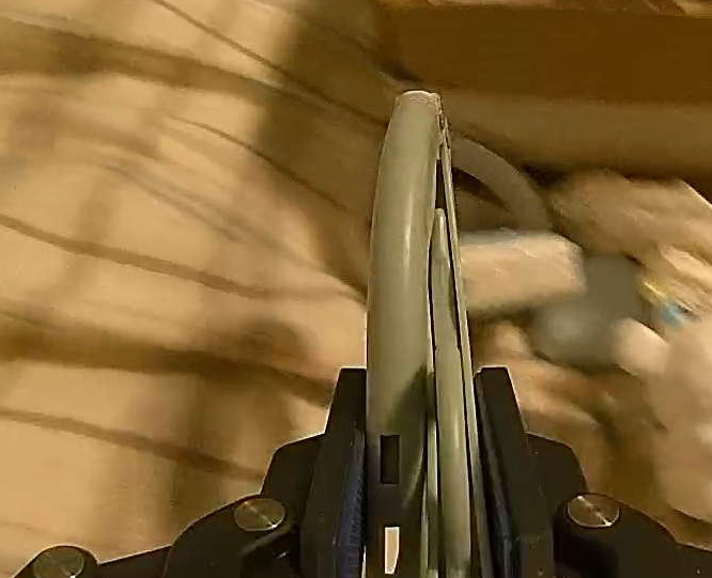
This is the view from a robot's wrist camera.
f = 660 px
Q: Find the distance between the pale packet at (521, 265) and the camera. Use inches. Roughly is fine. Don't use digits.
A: Eight inches
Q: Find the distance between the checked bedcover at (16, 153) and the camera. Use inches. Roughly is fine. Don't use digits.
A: Nine inches
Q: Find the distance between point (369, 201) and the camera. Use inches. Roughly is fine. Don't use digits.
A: Eleven inches
